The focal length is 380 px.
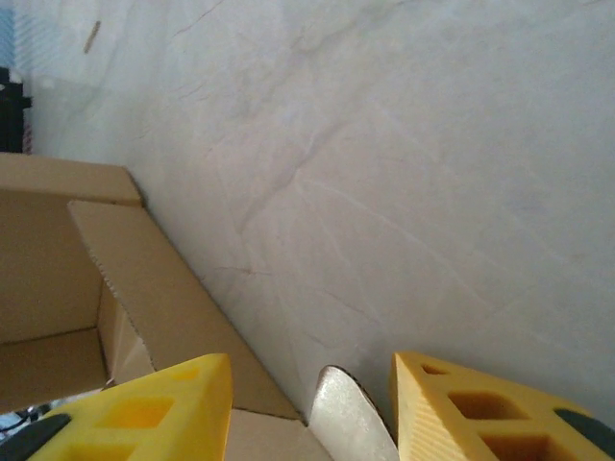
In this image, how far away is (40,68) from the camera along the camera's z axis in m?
0.429

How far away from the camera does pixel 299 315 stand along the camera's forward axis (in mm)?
129

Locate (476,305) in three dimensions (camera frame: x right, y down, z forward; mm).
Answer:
(40, 17, 86)

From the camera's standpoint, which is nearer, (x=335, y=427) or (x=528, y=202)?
(x=528, y=202)

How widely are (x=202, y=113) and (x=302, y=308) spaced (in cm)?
10.1

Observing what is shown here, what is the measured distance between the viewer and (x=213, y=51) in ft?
0.530

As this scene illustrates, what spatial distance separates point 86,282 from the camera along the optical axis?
265 mm

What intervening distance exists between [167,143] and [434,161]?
0.151 m

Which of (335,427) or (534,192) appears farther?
(335,427)

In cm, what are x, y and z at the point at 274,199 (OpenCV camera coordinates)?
(-1.0, -1.2, 13.6)

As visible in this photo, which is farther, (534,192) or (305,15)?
(305,15)

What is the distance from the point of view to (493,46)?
8.1 centimetres

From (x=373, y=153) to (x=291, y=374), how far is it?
8.1cm

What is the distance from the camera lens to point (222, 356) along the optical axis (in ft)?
0.287

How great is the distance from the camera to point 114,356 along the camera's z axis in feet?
0.880

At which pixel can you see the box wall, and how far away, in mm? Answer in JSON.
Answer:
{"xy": [163, 288], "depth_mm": 163}

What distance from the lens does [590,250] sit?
0.070 m

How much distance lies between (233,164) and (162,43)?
0.096 m
